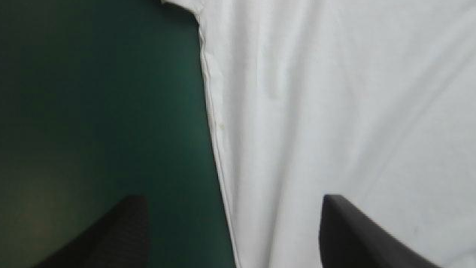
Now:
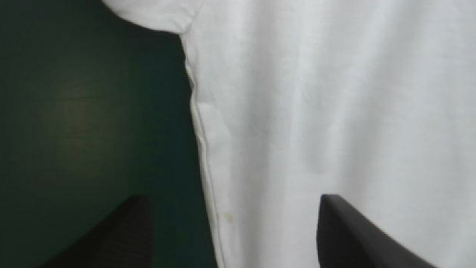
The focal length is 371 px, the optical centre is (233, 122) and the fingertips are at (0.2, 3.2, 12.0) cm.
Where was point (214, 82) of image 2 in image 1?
[214, 43]
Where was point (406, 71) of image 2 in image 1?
[316, 39]
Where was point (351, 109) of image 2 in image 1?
[289, 62]
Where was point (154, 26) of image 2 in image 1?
[185, 5]
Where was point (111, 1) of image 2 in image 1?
out of view
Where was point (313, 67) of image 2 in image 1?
[267, 36]
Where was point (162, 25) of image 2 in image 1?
[189, 6]
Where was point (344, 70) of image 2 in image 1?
[284, 38]
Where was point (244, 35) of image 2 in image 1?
[229, 21]
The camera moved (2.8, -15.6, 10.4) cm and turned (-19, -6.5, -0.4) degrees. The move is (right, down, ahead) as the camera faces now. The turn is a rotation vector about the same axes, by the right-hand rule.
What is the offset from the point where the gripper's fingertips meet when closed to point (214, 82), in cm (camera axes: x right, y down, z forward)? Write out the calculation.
Same point in image 1: (214, 43)
Lens distortion: small
With the camera's turn undone = (214, 43) rotated by (19, 6.5, 0.4) degrees = (258, -101)
Disparity in y = -101 − 82 = -183 px
Pixels from centre = -101 − 122 = -223 px
Depth = (focal length × move down − pixels from centre × move ahead) ÷ disparity = (371 × (-15.6) − (-223) × 10.4) ÷ (-183) = (-5787.6 − (-2319.2)) ÷ (-183) = -3468.4 ÷ (-183) = 19.0 cm
Right of the camera = (x − centre x) × depth ÷ focal length = (214 − 233) × 19.0 ÷ 371 = -1.0 cm
Down from the camera = (y − centre y) × depth ÷ focal length = (82 − 122) × 19.0 ÷ 371 = -2.0 cm
Offset = (right, down, depth) − fingertips = (-1.0, -2.0, 19.0) − (0.2, 3.2, 12.0) = (-1.2, -5.2, 7.0) cm
Between the fingers? no
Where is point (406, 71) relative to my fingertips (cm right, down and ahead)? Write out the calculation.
Same point in image 1: (316, 39)
Lens distortion: small
With the camera's turn undone = (316, 39) rotated by (19, 6.5, 0.4) degrees = (379, -112)
Disparity in y = -112 − 71 = -183 px
Pixels from centre = -112 − 122 = -234 px
Depth = (focal length × move down − pixels from centre × move ahead) ÷ disparity = (371 × (-15.6) − (-234) × 10.4) ÷ (-183) = (-5787.6 − (-2433.6)) ÷ (-183) = -3354 ÷ (-183) = 18.3 cm
Right of the camera = (x − centre x) × depth ÷ focal length = (406 − 233) × 18.3 ÷ 371 = 8.5 cm
Down from the camera = (y − centre y) × depth ÷ focal length = (71 − 122) × 18.3 ÷ 371 = -2.5 cm
Offset = (right, down, depth) − fingertips = (8.5, -2.5, 18.3) − (0.2, 3.2, 12.0) = (8.3, -5.7, 6.3) cm
Between the fingers? no
